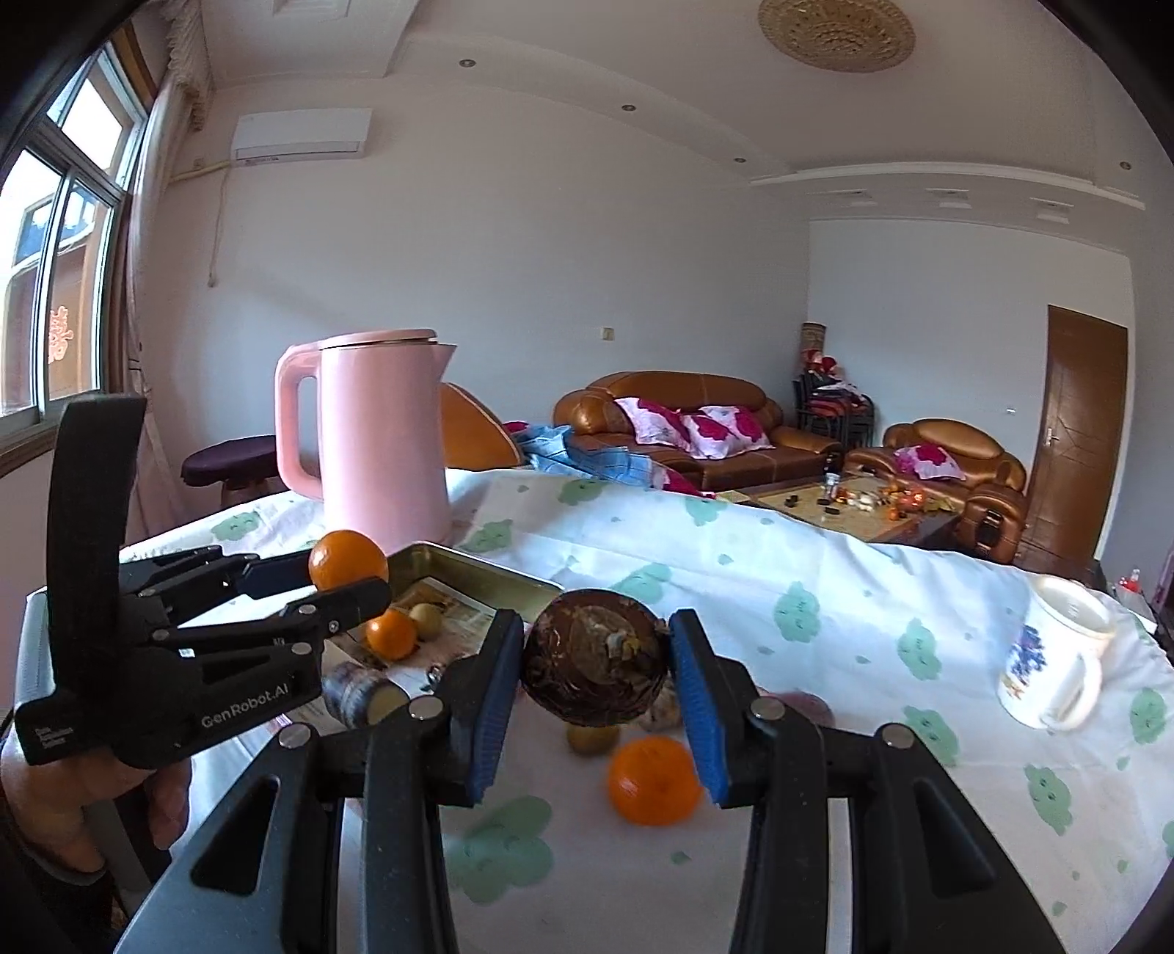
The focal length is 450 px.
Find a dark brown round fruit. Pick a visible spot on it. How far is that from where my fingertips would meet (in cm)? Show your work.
Where the fingertips would meet: at (596, 629), depth ≈ 12.9 cm
Dark brown round fruit: at (594, 657), depth ≈ 10.7 cm
Forward = object depth - fingertip depth = 10.7 - 12.9 = -2.2 cm
Right of the fingertips ≈ -0.1 cm
Down from the fingertips ≈ 0.1 cm
Straight-line distance = sqrt(forward^2 + right^2 + down^2) = sqrt((-2.2)^2 + (-0.1)^2 + 0.1^2) = 2.2 cm
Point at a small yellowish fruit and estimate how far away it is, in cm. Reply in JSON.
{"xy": [425, 621], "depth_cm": 30.5}
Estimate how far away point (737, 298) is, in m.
3.491
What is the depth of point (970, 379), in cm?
277.1
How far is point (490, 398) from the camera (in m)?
2.631
